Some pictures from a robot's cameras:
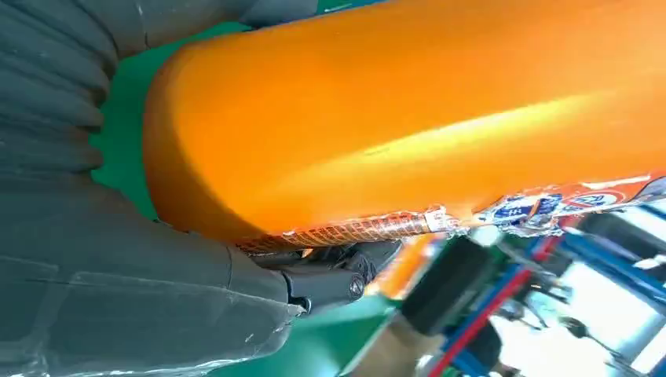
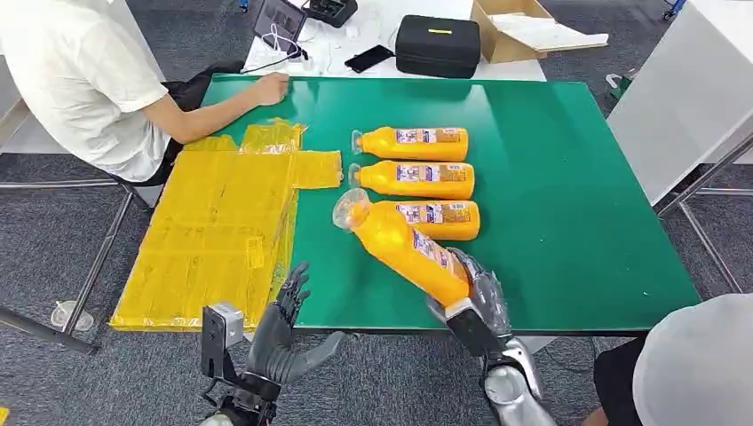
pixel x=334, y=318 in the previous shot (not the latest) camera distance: 23.9 in
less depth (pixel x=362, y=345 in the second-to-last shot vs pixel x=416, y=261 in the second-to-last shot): pixel x=416, y=261 in the second-to-last shot
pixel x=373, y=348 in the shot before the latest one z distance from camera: 36.4 in
